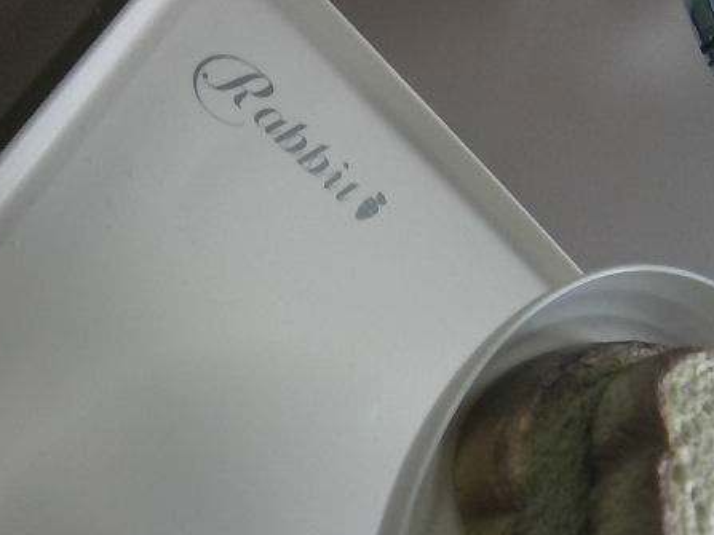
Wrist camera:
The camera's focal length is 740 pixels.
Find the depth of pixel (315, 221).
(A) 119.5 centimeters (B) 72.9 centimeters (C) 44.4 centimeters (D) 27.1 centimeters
(D)
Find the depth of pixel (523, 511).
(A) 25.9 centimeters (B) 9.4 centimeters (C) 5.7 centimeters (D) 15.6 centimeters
(D)
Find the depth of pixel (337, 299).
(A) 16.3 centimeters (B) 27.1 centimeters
(B)
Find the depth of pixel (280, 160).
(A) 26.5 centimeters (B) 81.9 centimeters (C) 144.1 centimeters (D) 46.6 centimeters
(A)
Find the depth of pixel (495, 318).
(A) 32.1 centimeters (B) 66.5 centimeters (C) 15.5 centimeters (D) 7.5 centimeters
(A)
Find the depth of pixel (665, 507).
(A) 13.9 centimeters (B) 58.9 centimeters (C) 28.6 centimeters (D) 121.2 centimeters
(A)
